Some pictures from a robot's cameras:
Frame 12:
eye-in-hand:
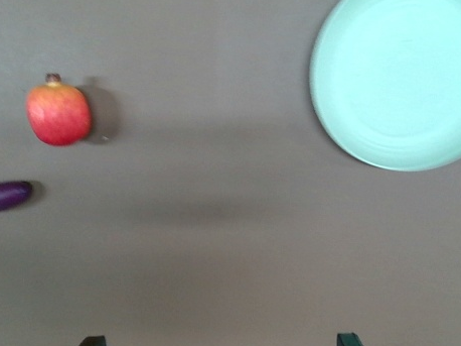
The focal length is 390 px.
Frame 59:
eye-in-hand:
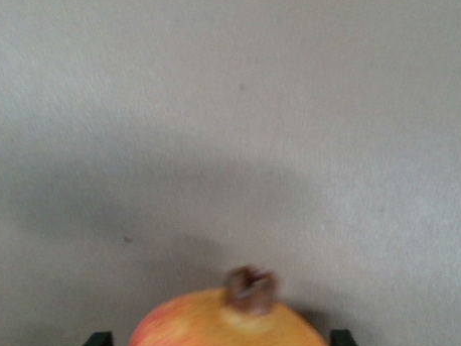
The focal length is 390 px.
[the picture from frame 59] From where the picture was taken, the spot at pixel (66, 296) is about 167 mm away.
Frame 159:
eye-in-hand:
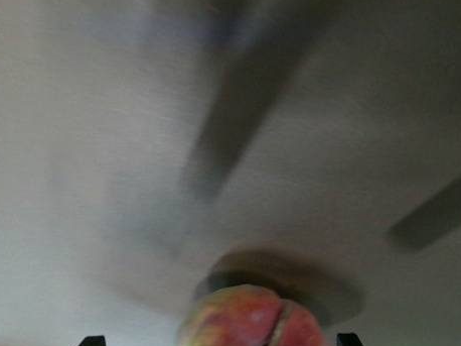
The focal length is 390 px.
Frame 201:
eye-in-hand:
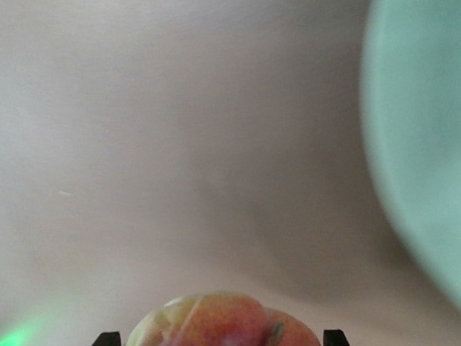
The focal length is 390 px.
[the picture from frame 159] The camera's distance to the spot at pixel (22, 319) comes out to 374 mm.
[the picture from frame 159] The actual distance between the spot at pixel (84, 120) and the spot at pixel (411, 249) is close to 137 mm.
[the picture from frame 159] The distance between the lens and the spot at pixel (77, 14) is 118 mm.
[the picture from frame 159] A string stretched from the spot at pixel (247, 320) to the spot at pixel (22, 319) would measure 293 mm.
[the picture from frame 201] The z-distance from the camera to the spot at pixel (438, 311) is 184 mm.
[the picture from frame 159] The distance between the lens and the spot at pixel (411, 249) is 151 mm.
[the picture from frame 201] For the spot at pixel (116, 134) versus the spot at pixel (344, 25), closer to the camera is the spot at pixel (344, 25).
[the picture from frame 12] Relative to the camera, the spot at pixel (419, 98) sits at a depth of 458 mm.
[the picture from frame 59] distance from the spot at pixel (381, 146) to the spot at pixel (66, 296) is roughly 148 mm
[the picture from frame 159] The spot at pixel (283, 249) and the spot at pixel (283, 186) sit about 42 mm from each other.
